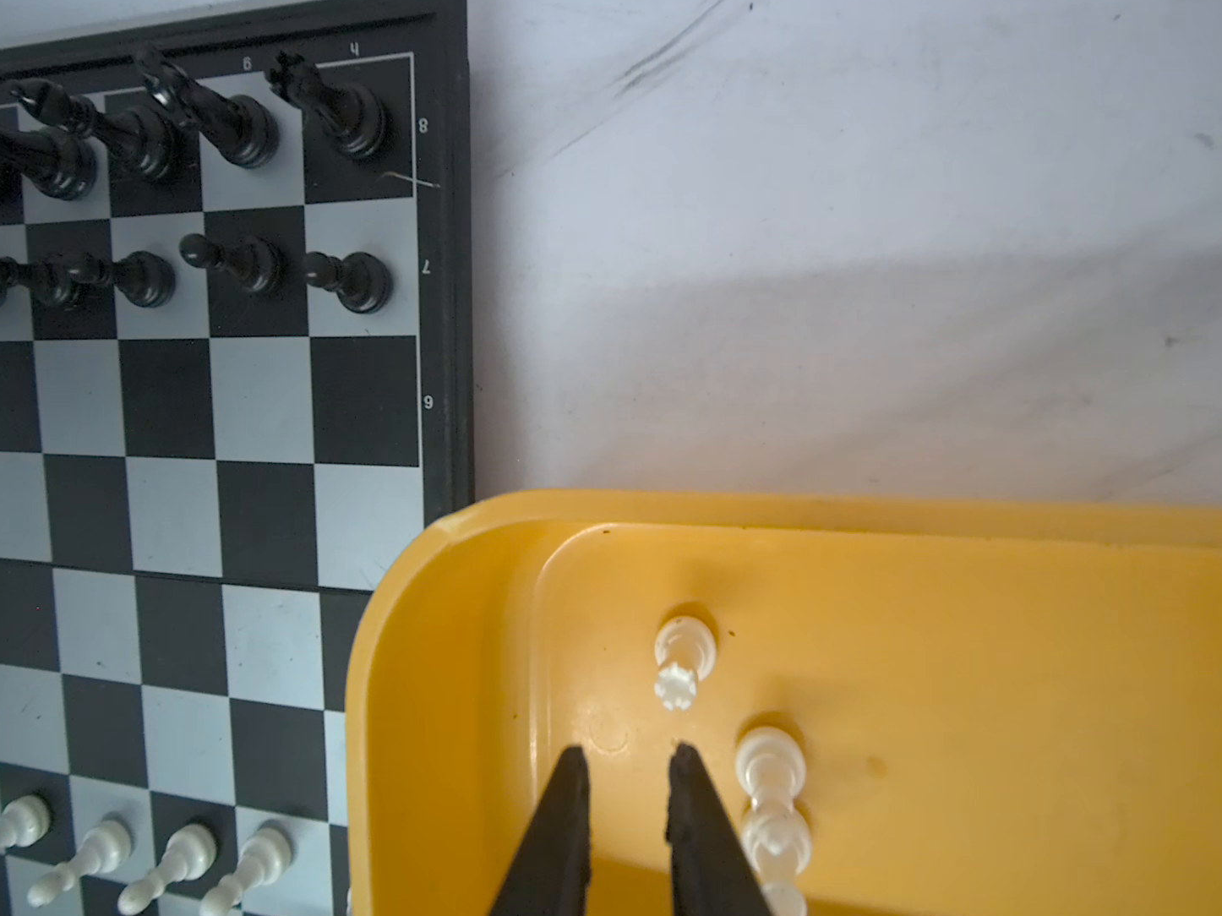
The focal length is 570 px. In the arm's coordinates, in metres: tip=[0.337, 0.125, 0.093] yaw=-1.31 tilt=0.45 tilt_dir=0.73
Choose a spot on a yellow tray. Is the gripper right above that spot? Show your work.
Yellow tray: pixel (1121, 716)
Where the gripper would land: (669, 629)
Error right in the image ~ 0.117 m
Error up in the image ~ -0.016 m
Image right, in the arm's axes = (cos(yaw), sin(yaw)) = (cos(-1.31), sin(-1.31)) = (0.258, -0.966)
Image up, in the arm's axes = (-sin(yaw), cos(yaw)) = (0.966, 0.258)
Move = error right * image right + error up * image up = 0.117 * (0.258, -0.966) + (-0.016) * (0.966, 0.258) = (0.015, -0.117) m
Goal = tip + move = (0.337, 0.125) + (0.015, -0.117) = (0.352, 0.008) m
Length of the move = sqrt(0.015**2 + (-0.117)**2) = 0.118 m
Lined up (within 0.02 m)? 0.118 >= 0.02, so no
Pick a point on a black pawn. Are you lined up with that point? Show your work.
Black pawn: pixel (360, 279)
Where the gripper would land: (669, 629)
Error right in the image ~ -0.083 m
Error up in the image ~ 0.092 m
Image right, in the arm's axes = (cos(yaw), sin(yaw)) = (cos(-1.31), sin(-1.31)) = (0.258, -0.966)
Image up, in the arm's axes = (-sin(yaw), cos(yaw)) = (0.966, 0.258)
Move = error right * image right + error up * image up = -0.083 * (0.258, -0.966) + 0.092 * (0.966, 0.258) = (0.067, 0.104) m
Goal = tip + move = (0.337, 0.125) + (0.067, 0.104) = (0.404, 0.229) m
Length of the move = sqrt(0.067**2 + 0.104**2) = 0.124 m
Lined up (within 0.02 m)? 0.124 >= 0.02, so no
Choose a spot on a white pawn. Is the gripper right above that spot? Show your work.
White pawn: pixel (106, 842)
Where the gripper would land: (669, 629)
Error right in the image ~ -0.192 m
Error up in the image ~ -0.081 m
Image right, in the arm's axes = (cos(yaw), sin(yaw)) = (cos(-1.31), sin(-1.31)) = (0.258, -0.966)
Image up, in the arm's axes = (-sin(yaw), cos(yaw)) = (0.966, 0.258)
Move = error right * image right + error up * image up = -0.192 * (0.258, -0.966) + (-0.081) * (0.966, 0.258) = (-0.128, 0.165) m
Goal = tip + move = (0.337, 0.125) + (-0.128, 0.165) = (0.209, 0.290) m
Length of the move = sqrt((-0.128)**2 + 0.165**2) = 0.209 m
Lined up (within 0.02 m)? 0.209 >= 0.02, so no
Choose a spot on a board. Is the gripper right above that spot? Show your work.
Board: pixel (134, 497)
Where the gripper would land: (669, 629)
Error right in the image ~ -0.176 m
Error up in the image ~ 0.031 m
Image right, in the arm's axes = (cos(yaw), sin(yaw)) = (cos(-1.31), sin(-1.31)) = (0.258, -0.966)
Image up, in the arm's axes = (-sin(yaw), cos(yaw)) = (0.966, 0.258)
Move = error right * image right + error up * image up = -0.176 * (0.258, -0.966) + 0.031 * (0.966, 0.258) = (-0.015, 0.178) m
Goal = tip + move = (0.337, 0.125) + (-0.015, 0.178) = (0.322, 0.303) m
Length of the move = sqrt((-0.015)**2 + 0.178**2) = 0.179 m
Lined up (within 0.02 m)? 0.179 >= 0.02, so no
